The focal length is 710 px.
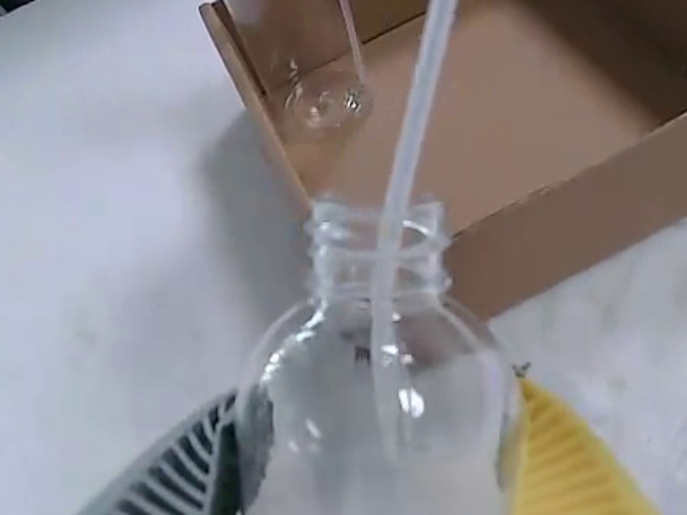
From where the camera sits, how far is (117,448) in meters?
0.267

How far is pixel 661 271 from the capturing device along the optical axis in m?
0.239

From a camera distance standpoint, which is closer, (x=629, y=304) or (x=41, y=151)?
(x=629, y=304)

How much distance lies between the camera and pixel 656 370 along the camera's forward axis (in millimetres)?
221

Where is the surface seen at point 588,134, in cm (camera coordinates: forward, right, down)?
(28.0, 9.5, -4.8)

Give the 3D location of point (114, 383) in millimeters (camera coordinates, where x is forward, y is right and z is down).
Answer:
(286, -92, 51)

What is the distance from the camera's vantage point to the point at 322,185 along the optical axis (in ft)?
1.028

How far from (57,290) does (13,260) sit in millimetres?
40

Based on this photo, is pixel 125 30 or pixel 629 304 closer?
pixel 629 304

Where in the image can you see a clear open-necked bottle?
(374, 426)

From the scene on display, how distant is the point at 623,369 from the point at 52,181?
0.298 m

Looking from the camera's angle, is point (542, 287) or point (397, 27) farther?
point (397, 27)

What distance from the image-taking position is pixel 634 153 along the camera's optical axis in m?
0.214

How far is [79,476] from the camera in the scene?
0.265 m

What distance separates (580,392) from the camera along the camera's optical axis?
0.740 ft

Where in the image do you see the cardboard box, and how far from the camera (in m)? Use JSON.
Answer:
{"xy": [541, 76], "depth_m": 0.308}

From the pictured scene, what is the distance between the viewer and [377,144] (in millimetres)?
316

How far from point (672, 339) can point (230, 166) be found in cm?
20.7

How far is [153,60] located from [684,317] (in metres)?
0.318
